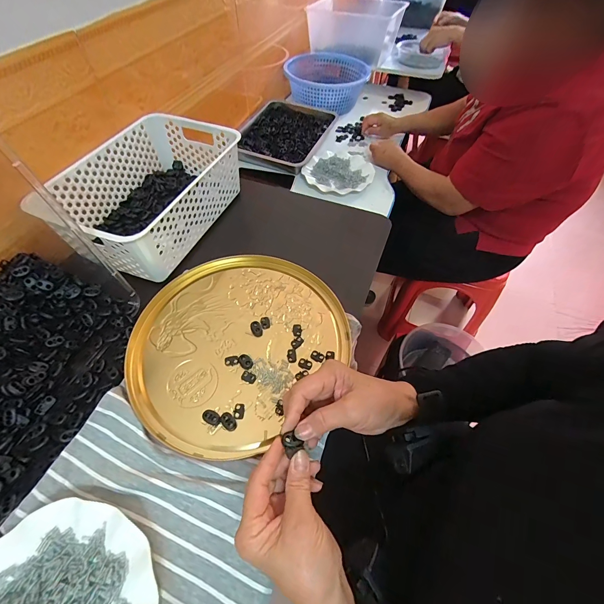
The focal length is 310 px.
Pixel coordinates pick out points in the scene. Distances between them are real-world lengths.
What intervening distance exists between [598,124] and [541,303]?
5.343 feet

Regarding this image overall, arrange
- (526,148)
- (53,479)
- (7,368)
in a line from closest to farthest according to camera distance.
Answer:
1. (53,479)
2. (7,368)
3. (526,148)

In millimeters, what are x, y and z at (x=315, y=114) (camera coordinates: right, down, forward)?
(42, -597, 989)

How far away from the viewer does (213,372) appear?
409 millimetres

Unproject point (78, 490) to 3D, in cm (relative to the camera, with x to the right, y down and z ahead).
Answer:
(-24.0, 20.2, 33.2)

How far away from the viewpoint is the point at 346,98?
1.015 m

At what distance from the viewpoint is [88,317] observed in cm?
43.5

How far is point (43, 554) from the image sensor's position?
29.4cm

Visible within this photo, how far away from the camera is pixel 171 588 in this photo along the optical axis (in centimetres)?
28.8

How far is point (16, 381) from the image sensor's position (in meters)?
0.371

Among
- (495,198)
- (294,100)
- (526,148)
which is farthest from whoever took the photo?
(294,100)

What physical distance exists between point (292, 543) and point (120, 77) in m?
0.714

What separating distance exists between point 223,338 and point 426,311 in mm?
1247

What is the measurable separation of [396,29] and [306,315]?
1.456m

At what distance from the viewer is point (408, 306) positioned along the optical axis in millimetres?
1134

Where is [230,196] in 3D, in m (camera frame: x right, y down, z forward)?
(-0.139, -0.205, 0.602)

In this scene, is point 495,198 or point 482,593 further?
point 495,198

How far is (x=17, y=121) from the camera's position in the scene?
42.0 cm

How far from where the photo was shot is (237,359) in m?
0.418

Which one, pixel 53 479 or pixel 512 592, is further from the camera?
pixel 53 479

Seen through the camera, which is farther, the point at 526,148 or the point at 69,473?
the point at 526,148

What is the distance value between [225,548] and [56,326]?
0.353m

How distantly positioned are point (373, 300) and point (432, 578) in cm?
115.2
